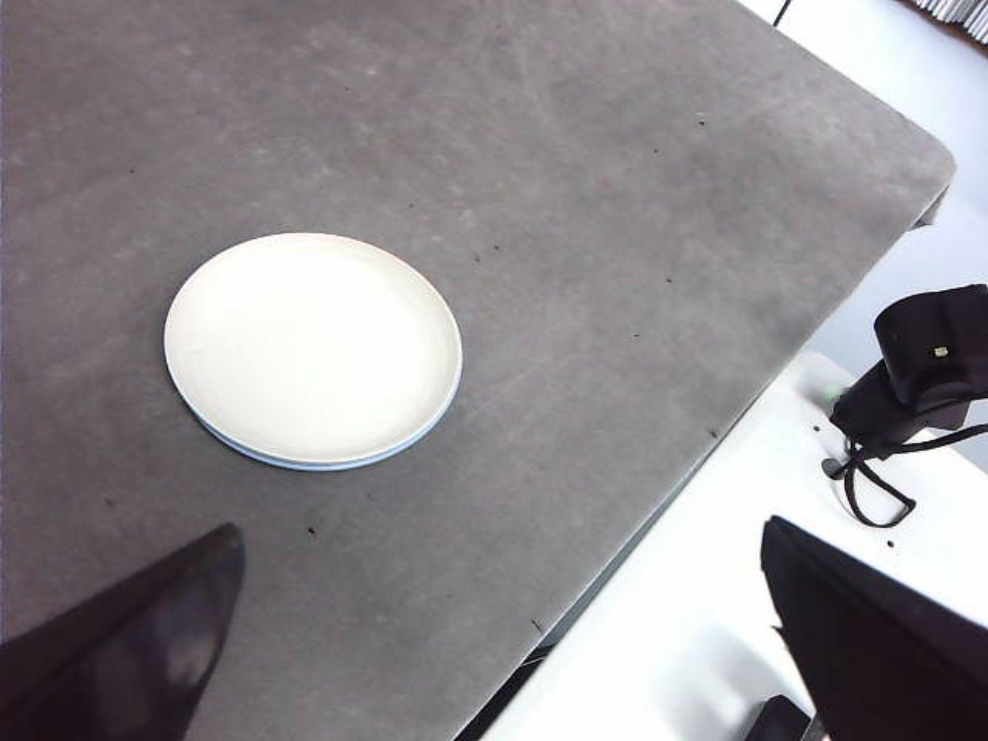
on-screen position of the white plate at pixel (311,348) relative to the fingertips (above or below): Above
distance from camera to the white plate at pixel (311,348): 52.4 centimetres
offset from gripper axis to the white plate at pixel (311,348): 14.6 centimetres left, 9.6 centimetres down
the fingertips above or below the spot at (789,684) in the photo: Above
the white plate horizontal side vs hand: Left
